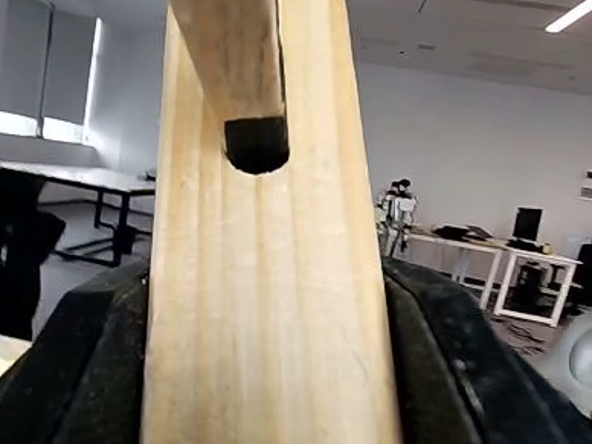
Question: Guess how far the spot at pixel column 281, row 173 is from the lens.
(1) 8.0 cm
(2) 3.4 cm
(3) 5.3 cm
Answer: (1) 8.0 cm

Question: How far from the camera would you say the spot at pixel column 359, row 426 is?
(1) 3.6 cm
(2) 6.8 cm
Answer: (2) 6.8 cm

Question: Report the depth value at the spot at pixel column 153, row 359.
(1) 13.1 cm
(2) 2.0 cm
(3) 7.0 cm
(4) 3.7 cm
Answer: (3) 7.0 cm

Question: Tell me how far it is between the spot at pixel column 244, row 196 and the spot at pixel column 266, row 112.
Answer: 1.4 cm

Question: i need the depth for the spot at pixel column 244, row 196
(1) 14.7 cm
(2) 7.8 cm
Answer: (2) 7.8 cm

